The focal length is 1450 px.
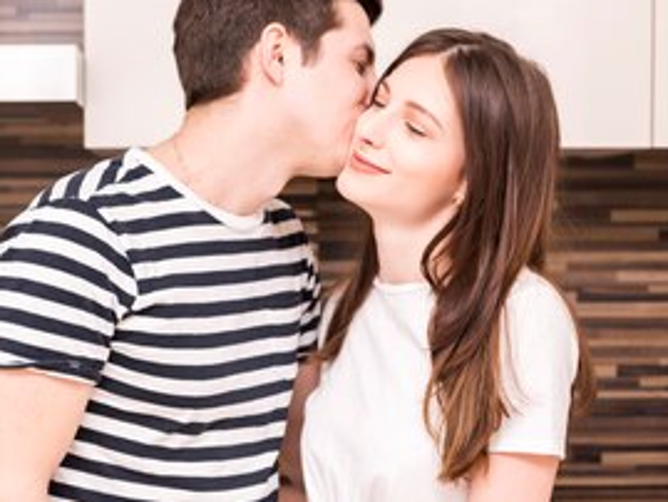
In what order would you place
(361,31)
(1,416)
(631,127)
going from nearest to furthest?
(1,416) < (361,31) < (631,127)

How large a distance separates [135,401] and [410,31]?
0.95m

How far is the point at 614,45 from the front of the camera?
2.20 meters

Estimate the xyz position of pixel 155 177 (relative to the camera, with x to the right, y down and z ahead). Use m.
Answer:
(-0.18, -0.07, 1.44)

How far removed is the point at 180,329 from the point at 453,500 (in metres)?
0.32

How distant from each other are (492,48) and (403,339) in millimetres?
308

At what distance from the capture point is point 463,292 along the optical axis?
1.45 metres

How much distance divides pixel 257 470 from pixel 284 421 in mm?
79

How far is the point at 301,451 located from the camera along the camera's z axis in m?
1.62

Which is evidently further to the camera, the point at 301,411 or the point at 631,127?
the point at 631,127

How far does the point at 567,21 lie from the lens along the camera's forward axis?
2196 millimetres

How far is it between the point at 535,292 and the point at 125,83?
2.95ft

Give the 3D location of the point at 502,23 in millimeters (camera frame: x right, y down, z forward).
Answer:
(248, -335, 2190)

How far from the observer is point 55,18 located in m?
2.46

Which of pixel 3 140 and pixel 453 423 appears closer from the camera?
pixel 453 423

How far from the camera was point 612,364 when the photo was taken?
2.60 m

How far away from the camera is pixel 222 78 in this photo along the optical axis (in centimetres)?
149

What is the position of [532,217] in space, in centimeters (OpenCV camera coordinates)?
(20, -3, 146)

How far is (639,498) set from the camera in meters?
2.60

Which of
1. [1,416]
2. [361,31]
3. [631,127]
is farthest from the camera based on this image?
[631,127]

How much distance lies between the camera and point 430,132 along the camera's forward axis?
4.84 ft

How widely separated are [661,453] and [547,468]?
1251 mm
